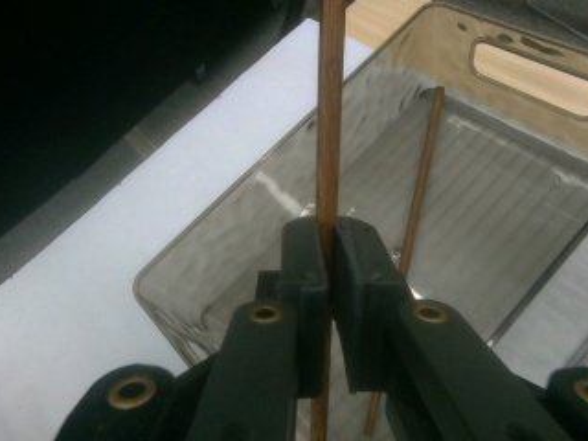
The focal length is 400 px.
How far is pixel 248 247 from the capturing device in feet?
0.921

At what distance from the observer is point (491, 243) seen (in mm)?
253

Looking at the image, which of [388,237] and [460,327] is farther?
[388,237]

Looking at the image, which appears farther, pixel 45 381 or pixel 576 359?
pixel 45 381

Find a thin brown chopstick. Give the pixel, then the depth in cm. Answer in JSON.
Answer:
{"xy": [327, 111], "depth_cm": 8.1}

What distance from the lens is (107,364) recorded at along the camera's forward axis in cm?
28.4

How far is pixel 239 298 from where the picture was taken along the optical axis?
281mm

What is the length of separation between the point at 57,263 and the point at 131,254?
73 millimetres

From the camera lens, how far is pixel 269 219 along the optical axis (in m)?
0.278

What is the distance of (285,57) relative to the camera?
385mm

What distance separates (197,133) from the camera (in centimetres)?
37.0

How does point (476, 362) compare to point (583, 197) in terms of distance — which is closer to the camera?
point (476, 362)

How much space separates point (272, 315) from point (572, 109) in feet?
0.867

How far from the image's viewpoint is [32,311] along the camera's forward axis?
1.058 feet

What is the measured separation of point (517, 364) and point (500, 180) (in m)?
0.119

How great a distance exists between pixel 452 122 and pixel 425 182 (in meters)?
0.057

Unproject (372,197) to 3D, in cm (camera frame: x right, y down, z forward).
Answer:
(5.6, -1.7, 29.0)

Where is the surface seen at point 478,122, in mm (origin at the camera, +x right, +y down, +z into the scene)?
(136, -73, 295)
